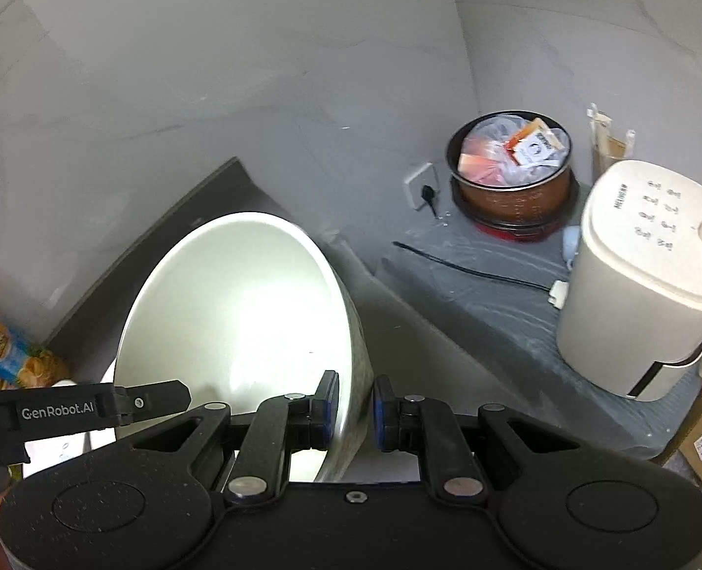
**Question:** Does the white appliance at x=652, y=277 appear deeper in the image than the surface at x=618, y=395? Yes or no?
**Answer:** No

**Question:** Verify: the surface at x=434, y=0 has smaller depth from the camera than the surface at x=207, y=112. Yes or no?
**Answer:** No

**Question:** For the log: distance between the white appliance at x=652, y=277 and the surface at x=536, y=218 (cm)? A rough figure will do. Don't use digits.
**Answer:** Thirty-two centimetres

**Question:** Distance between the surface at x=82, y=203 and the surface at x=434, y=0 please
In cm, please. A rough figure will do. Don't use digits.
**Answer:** Seventy centimetres

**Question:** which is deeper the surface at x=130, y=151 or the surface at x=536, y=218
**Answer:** The surface at x=536, y=218

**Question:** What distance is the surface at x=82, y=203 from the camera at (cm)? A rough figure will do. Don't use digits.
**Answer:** Forty centimetres

